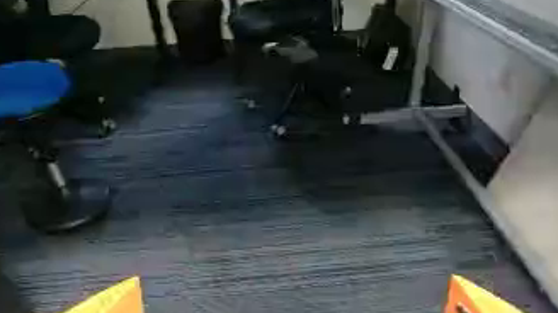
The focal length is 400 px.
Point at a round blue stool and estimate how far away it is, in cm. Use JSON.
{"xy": [11, 97], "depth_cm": 122.9}
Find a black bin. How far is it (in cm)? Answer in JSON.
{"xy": [196, 17], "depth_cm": 274.2}
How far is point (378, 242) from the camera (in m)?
1.406
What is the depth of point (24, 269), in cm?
137.2
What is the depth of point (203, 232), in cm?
149.0
